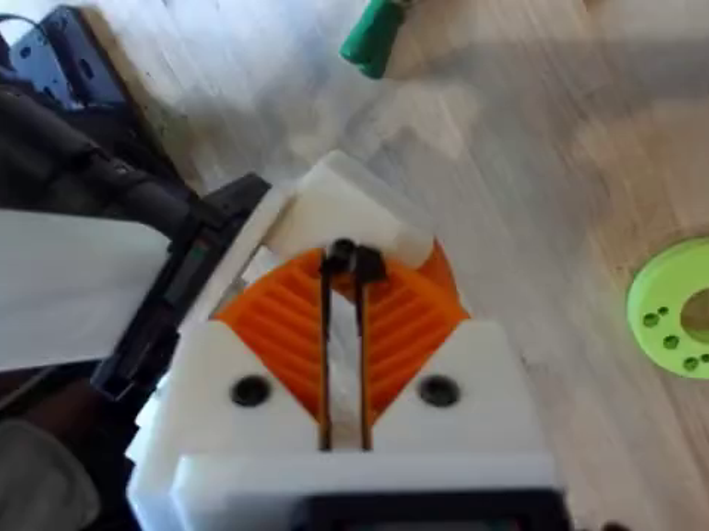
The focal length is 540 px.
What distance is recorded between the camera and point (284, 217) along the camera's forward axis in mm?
198

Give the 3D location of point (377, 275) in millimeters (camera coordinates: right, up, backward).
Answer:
(7, -3, -175)

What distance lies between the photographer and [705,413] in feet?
1.22

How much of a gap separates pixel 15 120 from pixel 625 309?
0.36 meters

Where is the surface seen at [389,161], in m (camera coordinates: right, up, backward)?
(0.023, 0.071, -0.368)

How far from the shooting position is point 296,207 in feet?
0.65

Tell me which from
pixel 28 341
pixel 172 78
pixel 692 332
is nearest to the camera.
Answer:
pixel 28 341

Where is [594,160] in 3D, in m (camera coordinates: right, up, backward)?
(0.149, 0.066, -0.342)

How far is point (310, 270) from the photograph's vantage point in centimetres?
17.1

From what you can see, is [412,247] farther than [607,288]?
No

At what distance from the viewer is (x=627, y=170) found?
0.34m

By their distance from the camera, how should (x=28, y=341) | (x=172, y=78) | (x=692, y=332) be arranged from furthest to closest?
(x=172, y=78)
(x=692, y=332)
(x=28, y=341)

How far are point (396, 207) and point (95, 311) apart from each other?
0.12m

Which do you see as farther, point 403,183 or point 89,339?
point 403,183

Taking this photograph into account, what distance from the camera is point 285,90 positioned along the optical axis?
0.37 metres

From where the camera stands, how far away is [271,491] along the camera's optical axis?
0.318 ft

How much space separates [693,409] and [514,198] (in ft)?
0.61

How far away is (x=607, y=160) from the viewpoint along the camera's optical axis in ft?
1.12

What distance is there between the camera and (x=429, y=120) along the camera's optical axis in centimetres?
35.5

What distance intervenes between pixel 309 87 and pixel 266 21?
5.2 centimetres

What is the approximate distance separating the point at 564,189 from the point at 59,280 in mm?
295

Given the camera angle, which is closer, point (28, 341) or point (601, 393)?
point (28, 341)

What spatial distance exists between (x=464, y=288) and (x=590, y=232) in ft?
0.29
